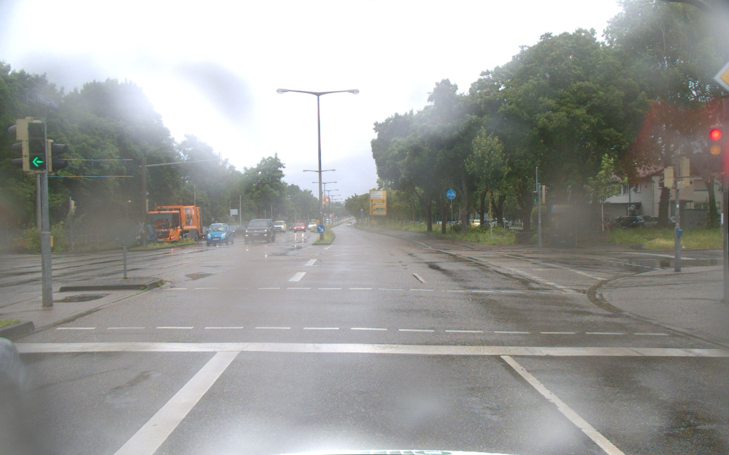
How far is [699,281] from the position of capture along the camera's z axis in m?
15.5

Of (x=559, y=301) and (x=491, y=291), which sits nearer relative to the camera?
(x=559, y=301)

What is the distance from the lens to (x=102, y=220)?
74271mm

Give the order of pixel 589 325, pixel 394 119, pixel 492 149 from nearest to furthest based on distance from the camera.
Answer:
pixel 589 325 → pixel 492 149 → pixel 394 119

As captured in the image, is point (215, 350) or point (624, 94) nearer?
point (215, 350)

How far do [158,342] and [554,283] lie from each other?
35.7 feet

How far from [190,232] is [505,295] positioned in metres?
44.4

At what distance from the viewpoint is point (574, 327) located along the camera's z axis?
921 cm

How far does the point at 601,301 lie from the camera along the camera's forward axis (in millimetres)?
12775

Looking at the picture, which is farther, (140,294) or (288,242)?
(288,242)

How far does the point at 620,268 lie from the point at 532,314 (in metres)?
10.2

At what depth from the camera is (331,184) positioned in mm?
42100

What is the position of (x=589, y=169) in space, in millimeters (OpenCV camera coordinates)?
(16110, -3816, 45069)

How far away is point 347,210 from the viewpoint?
41940 millimetres

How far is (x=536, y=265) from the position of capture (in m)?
20.9

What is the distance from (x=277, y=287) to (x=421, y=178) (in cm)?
4597

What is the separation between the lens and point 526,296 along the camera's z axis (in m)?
13.1

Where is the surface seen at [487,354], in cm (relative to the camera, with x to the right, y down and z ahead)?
(139, 149, 731)

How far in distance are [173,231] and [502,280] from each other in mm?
41279

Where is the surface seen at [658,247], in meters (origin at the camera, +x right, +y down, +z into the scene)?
(14.24, 1.12, 30.28)

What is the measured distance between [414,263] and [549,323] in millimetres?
12225

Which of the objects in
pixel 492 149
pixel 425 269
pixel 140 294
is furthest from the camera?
pixel 492 149

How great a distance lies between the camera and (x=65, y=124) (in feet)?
211
